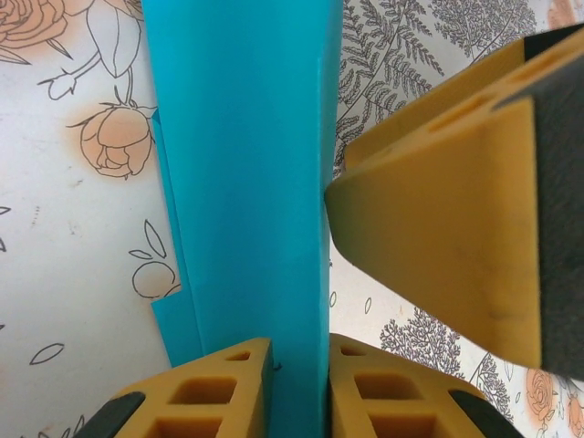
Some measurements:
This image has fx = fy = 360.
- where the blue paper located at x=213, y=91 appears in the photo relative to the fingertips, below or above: above
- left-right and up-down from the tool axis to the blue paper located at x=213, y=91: left 2 cm / up 6 cm
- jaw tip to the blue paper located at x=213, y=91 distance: 7 cm
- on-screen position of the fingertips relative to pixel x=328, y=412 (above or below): above
